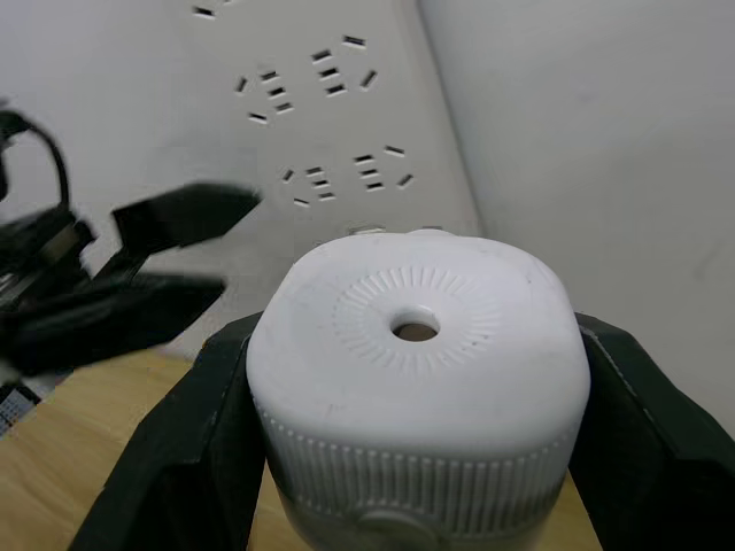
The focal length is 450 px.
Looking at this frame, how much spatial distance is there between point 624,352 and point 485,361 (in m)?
0.024

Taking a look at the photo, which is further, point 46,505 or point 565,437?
point 46,505

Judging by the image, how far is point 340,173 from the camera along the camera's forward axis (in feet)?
0.618

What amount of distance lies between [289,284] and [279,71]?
0.373 feet

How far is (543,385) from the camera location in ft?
0.211

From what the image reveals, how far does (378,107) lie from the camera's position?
16.5 centimetres

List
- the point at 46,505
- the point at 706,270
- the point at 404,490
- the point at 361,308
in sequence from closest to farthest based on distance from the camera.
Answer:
1. the point at 404,490
2. the point at 361,308
3. the point at 706,270
4. the point at 46,505

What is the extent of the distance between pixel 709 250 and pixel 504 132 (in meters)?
0.091

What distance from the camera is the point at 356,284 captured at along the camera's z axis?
0.088 meters

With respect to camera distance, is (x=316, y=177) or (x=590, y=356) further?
(x=316, y=177)

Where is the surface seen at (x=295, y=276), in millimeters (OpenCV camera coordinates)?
(-15, 0, 91)

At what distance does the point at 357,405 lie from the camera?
62mm

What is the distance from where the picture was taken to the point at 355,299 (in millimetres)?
84

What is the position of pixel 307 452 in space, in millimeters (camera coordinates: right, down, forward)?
(-9, 25, 64)

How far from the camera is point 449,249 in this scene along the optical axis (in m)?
0.095

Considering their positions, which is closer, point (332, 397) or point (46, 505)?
point (332, 397)

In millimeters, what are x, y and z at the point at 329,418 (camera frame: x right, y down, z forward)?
(-5, 20, 62)

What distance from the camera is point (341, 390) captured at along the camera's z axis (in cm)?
6.5

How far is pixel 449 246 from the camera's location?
0.317 feet

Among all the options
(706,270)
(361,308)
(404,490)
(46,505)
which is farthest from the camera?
(46,505)

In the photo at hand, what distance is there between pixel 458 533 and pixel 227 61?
0.579 ft
